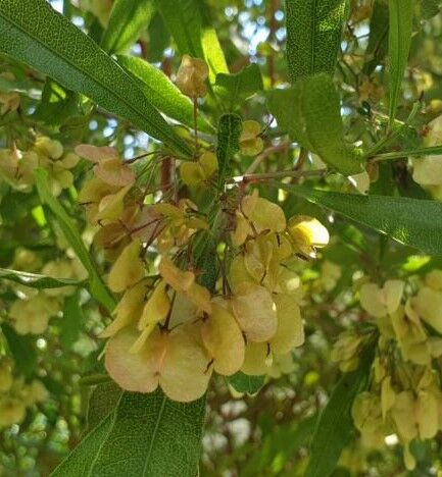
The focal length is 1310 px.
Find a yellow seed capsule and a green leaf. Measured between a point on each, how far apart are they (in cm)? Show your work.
Yellow seed capsule: pixel (224, 340), depth ≈ 31.5 cm
Green leaf: pixel (74, 241), depth ≈ 34.2 cm
Difference in the image plane ≈ 4.6 cm
Depth difference = 34.2 − 31.5 = 2.7 cm
Distance = √(difference in the image plane² + depth difference²) = √(4.6² + 2.7²) = 5.3 cm
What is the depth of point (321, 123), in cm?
31.4
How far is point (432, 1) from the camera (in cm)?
43.7
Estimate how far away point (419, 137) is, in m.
0.403
